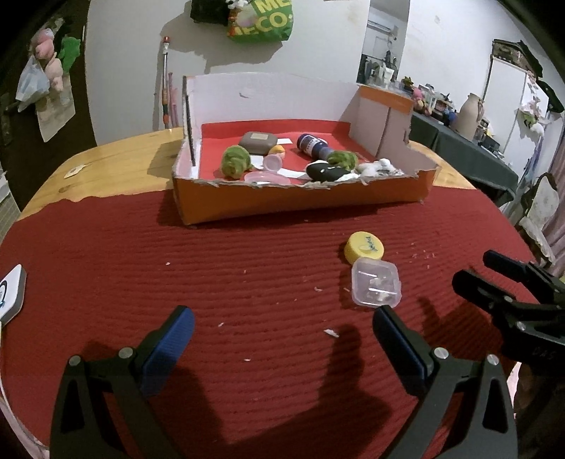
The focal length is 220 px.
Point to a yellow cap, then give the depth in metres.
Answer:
[364,247], 0.152 metres

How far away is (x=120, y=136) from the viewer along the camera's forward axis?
3.302 ft

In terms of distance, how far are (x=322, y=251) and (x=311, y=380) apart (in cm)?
9.4

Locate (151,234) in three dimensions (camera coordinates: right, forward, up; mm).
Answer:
(-112, 160, 9)

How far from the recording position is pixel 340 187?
0.512 feet

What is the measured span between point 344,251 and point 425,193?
0.155 m

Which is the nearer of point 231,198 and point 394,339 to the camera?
point 394,339

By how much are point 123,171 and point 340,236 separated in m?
0.310

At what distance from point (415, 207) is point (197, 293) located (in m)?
0.248

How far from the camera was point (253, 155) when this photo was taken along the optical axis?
26.4 cm

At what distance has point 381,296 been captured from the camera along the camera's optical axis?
0.131m

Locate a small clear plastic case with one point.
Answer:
(376, 287)

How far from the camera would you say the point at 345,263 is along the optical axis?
157 millimetres

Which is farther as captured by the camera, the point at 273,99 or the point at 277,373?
the point at 273,99

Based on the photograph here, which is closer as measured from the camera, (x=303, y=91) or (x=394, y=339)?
(x=394, y=339)

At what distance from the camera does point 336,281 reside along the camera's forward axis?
14.5cm

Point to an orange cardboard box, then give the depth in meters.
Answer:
(300, 198), 0.162 meters

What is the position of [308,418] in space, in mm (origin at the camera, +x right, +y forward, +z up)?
(13, 85, -90)

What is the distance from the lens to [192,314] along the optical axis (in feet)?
0.335

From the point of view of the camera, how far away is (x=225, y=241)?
6.37 inches
